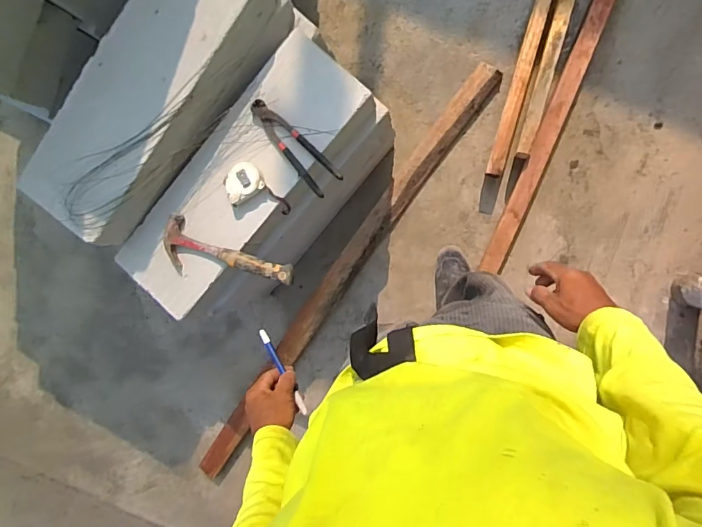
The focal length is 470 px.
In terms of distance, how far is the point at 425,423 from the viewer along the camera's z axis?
0.341 m

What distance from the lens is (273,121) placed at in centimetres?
91.1

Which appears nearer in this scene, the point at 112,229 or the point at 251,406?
the point at 251,406

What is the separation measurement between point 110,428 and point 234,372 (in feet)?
1.647

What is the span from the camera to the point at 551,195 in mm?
1322

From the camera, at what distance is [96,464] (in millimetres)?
1713

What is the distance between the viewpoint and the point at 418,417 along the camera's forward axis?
0.353 metres

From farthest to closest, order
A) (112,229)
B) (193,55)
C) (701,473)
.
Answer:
(112,229), (193,55), (701,473)

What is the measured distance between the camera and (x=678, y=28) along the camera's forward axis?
125.9 cm

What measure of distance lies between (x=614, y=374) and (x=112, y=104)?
35.94 inches

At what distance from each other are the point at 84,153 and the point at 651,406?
3.157 feet

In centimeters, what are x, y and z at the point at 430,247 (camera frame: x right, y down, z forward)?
(23.6, -4.9, 139.9)

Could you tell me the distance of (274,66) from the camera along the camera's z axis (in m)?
0.927

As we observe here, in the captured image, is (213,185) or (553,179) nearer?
(213,185)

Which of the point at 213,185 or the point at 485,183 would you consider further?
the point at 485,183

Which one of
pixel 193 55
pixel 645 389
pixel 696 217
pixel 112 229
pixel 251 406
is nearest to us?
pixel 645 389

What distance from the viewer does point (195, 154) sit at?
955 millimetres

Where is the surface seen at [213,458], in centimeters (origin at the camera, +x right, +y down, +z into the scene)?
(-44.2, 63.0, 151.6)

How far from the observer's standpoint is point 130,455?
166.8cm

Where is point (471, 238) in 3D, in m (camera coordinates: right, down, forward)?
(0.353, -0.074, 1.380)

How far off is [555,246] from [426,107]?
0.546 m

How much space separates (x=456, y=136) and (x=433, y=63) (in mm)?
234

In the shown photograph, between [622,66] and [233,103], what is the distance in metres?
1.058
